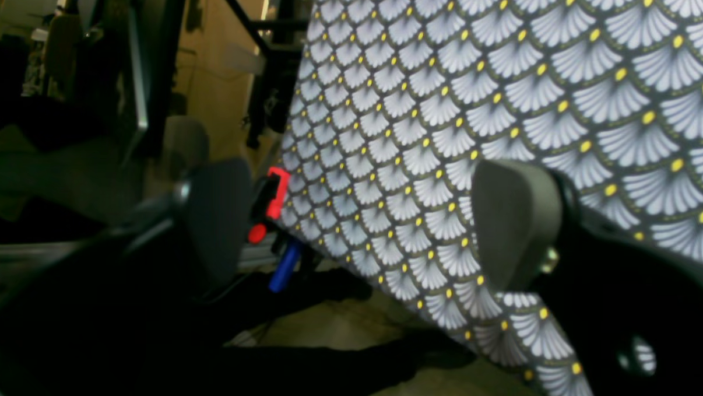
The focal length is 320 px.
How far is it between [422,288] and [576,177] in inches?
5.01

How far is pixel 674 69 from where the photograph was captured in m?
0.151

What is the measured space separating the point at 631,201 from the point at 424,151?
129mm

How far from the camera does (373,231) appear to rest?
273 millimetres

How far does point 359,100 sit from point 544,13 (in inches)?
6.07

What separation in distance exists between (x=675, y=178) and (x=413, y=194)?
150 millimetres

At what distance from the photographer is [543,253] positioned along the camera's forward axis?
0.066 meters

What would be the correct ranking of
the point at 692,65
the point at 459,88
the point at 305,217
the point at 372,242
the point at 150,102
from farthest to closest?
the point at 150,102 > the point at 305,217 > the point at 372,242 > the point at 459,88 > the point at 692,65

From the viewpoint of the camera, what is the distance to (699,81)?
0.145 meters

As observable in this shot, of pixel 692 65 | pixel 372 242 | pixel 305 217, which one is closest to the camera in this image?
pixel 692 65

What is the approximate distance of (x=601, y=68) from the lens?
0.566ft

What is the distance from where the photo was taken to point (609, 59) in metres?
0.170

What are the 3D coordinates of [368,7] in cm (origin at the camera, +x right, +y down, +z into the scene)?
(1.6, -17.7, 29.4)

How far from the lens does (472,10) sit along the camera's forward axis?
0.731 feet

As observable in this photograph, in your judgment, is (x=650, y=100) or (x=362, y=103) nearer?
(x=650, y=100)

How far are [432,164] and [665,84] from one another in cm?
13.5

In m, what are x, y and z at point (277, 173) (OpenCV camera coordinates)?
(-0.083, -0.027, 0.360)

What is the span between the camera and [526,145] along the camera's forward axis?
197mm

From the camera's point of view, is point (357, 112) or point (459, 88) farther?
point (357, 112)

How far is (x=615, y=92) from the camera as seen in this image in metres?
0.168

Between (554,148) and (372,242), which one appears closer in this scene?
(554,148)

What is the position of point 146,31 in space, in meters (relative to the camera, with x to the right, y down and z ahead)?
(-0.276, -0.223, 0.434)

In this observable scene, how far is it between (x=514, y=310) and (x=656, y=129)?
127 mm
